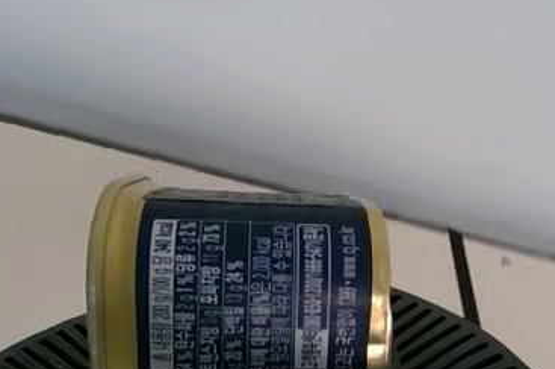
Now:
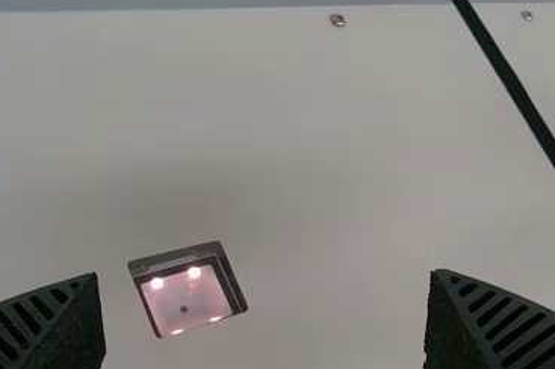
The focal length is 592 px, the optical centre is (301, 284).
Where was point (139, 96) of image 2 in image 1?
hidden
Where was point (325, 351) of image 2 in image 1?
out of view
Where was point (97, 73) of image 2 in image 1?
hidden
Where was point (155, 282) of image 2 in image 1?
out of view
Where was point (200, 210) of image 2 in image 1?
hidden
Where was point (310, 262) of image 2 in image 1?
out of view
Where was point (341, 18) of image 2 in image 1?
hidden
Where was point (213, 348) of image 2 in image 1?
out of view
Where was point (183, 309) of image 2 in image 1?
out of view
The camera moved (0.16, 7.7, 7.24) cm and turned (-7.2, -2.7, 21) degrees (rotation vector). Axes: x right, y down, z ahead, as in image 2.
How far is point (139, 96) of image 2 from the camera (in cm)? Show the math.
In image 1: hidden, so can't triangulate
Depth by eye ≈ 41.4 cm
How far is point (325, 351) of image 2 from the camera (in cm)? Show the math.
In image 1: out of view, so can't triangulate
Depth by eye ≈ 38.2 cm
